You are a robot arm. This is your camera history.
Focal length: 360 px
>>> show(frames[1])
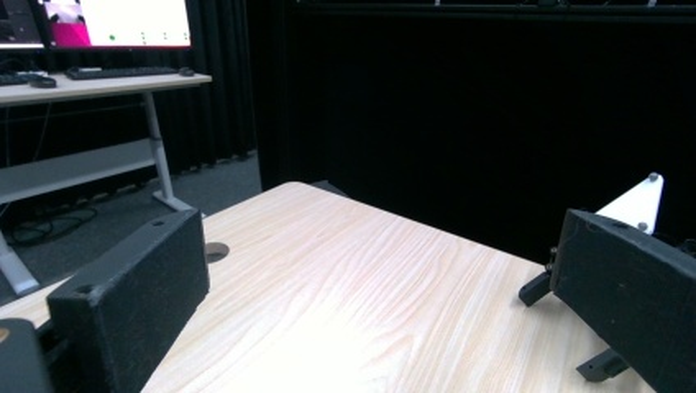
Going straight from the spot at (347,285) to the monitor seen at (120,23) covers 1.86 meters.
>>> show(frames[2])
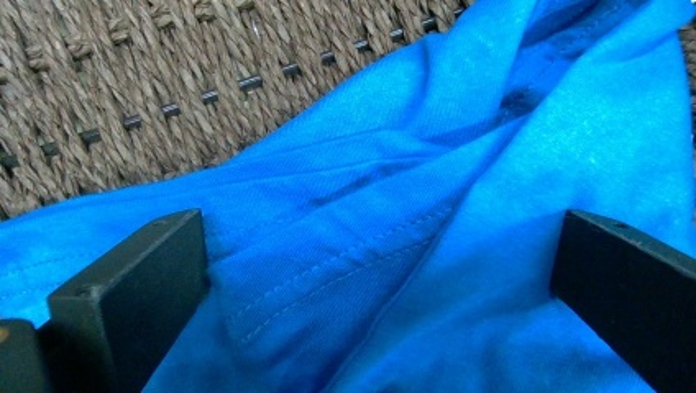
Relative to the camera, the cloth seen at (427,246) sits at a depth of 0.08 meters.
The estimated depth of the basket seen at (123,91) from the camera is 0.11 meters.
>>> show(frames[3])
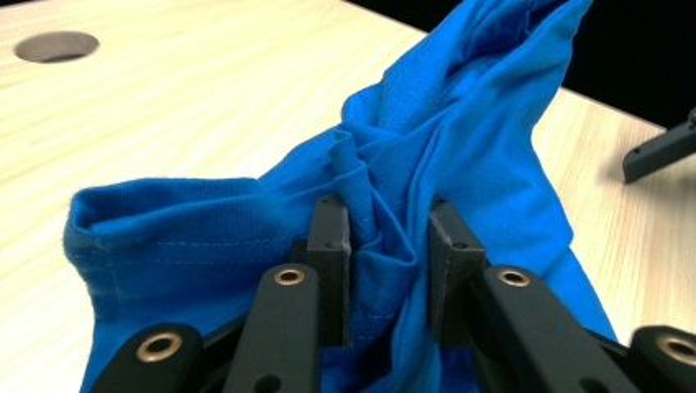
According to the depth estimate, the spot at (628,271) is 0.18 meters from the camera.
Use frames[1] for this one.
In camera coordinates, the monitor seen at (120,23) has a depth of 1.65 meters.
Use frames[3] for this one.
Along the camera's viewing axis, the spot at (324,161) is 0.11 meters out.
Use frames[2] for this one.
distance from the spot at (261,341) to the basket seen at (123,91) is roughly 0.09 meters
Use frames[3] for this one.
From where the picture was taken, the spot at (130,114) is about 0.21 meters away.
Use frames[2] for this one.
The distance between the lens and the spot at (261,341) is 0.08 meters.
